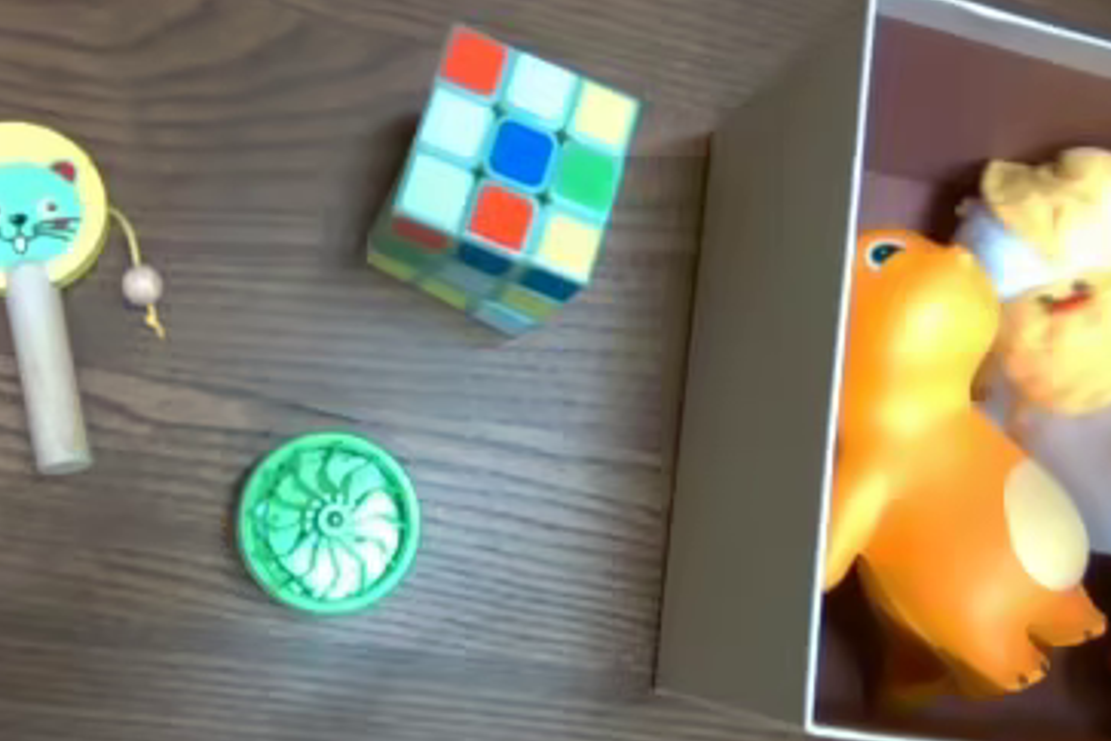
Operator: Suppose the orange toy at pixel (959, 525) gets nudged to the right in the picture; would it end up more centred?
Robot: no
Operator: Placing cropped thumbnails of the orange toy at pixel (959, 525) and the cube at pixel (488, 231) side by side in their original left-to-right order, which would be at the left end, the cube at pixel (488, 231) or the orange toy at pixel (959, 525)?
Robot: the cube
